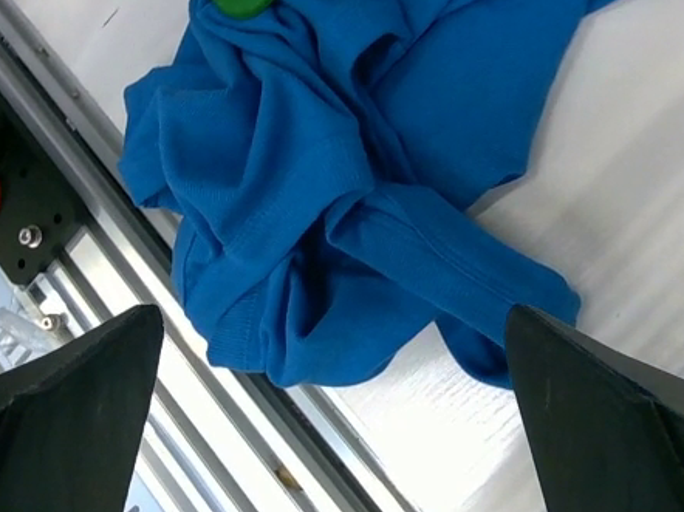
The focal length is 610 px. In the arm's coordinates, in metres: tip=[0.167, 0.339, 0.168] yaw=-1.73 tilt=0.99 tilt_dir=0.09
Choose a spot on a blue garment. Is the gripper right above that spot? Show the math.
Blue garment: at (324, 133)
Going straight down, the gripper lands at: (429, 303)
Offset right in the picture ~ -0.038 m
Offset up in the picture ~ 0.070 m
Picture right, in the arm's axes = (cos(yaw), sin(yaw)) = (cos(-1.73), sin(-1.73)) = (-0.159, -0.987)
Picture up, in the arm's axes = (-sin(yaw), cos(yaw)) = (0.987, -0.159)
Move = offset right * picture right + offset up * picture up = -0.038 * (-0.159, -0.987) + 0.070 * (0.987, -0.159) = (0.075, 0.026) m
Goal = tip + move = (0.167, 0.339) + (0.075, 0.026) = (0.242, 0.365) m
Distance to move = sqrt(0.075**2 + 0.026**2) = 0.079 m
Lined up (within 0.02 m)? 0.079 >= 0.02, so no
